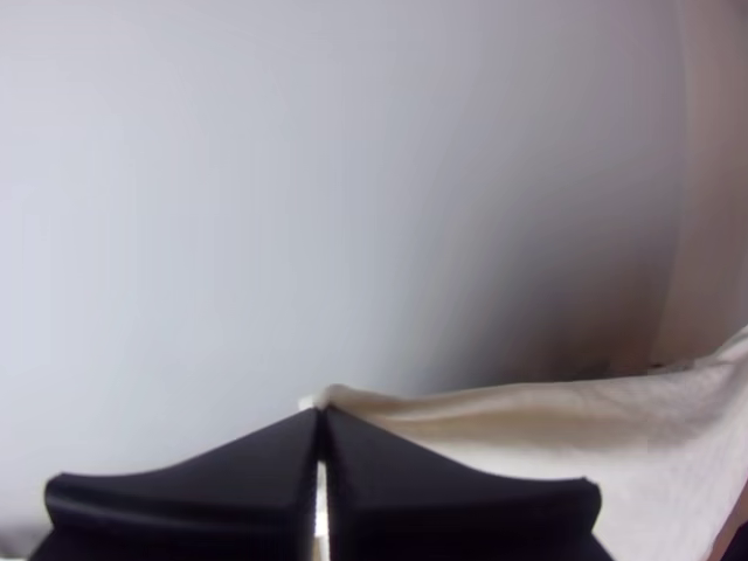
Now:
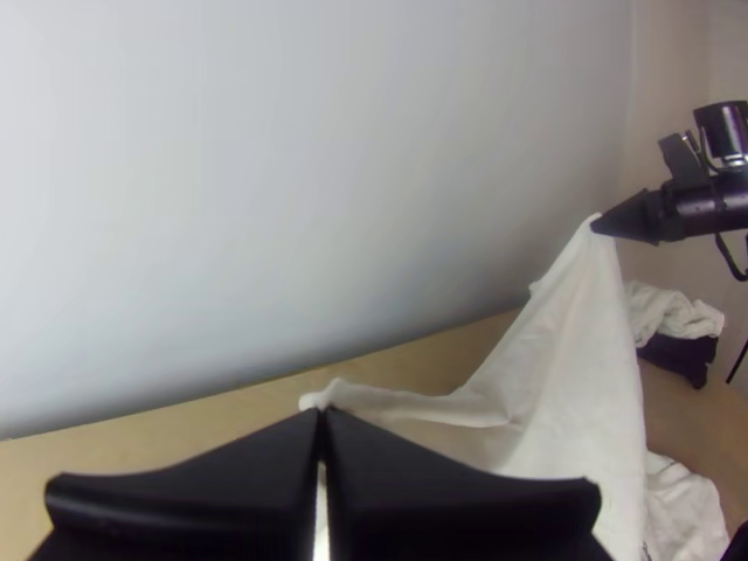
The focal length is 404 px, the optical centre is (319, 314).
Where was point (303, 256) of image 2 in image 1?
[409, 371]
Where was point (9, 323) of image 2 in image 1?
[157, 433]
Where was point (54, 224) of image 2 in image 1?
[199, 360]
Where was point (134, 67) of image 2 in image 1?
[263, 228]
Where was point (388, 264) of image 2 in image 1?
[478, 367]
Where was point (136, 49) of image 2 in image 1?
[262, 211]
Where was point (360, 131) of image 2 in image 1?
[457, 264]
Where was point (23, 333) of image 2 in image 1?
[169, 440]
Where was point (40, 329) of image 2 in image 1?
[185, 437]
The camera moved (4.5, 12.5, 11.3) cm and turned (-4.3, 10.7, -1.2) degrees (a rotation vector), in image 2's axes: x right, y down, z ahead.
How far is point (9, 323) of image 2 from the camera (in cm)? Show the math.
Same point in image 1: (157, 433)
Lens distortion: too large to triangulate
Depth ≈ 41.2 cm
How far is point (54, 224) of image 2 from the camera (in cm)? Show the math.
Same point in image 1: (199, 360)
Lens distortion: too large to triangulate
Depth ≈ 39.1 cm
